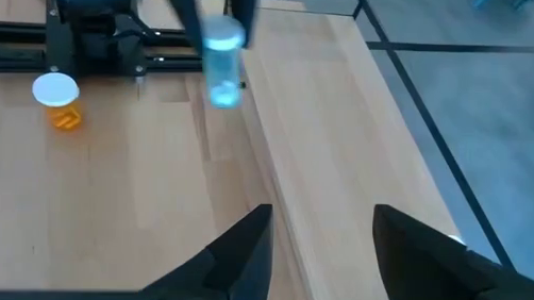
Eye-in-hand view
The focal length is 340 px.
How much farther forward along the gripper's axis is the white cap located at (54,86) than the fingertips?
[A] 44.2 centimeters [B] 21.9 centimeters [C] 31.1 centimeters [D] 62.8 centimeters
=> [C] 31.1 centimeters
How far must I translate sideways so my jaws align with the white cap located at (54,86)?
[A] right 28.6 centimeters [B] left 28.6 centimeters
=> [B] left 28.6 centimeters
